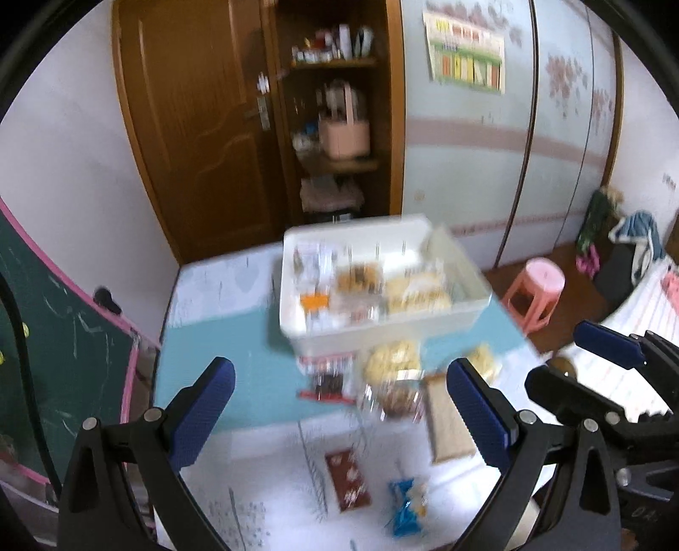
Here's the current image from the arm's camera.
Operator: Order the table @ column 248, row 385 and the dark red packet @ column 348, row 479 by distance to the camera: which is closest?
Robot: the dark red packet
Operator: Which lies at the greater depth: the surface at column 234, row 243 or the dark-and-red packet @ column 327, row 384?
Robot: the surface at column 234, row 243
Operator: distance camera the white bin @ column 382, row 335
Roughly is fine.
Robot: 35 centimeters
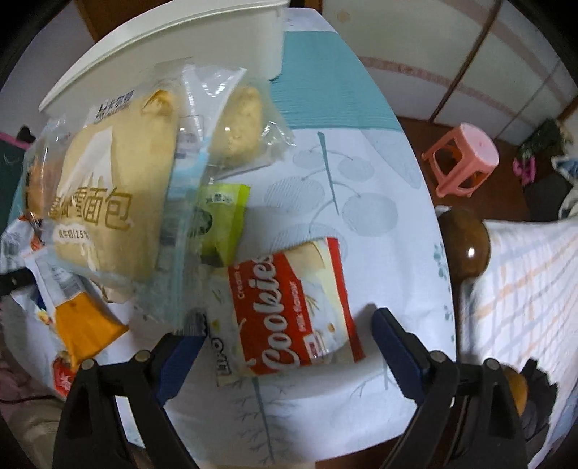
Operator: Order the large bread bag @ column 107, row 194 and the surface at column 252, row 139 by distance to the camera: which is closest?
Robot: the large bread bag @ column 107, row 194
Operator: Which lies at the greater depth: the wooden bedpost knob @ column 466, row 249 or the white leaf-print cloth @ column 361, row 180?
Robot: the wooden bedpost knob
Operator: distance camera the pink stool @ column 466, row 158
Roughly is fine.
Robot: 62 centimeters
